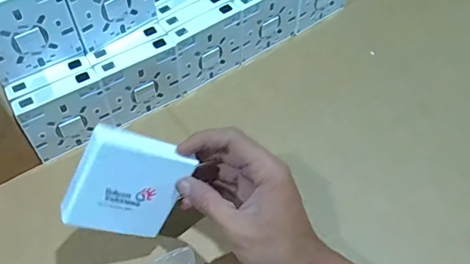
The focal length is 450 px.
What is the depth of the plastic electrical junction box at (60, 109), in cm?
46.6
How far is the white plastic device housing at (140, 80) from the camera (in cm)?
48.6
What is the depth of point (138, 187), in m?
0.352
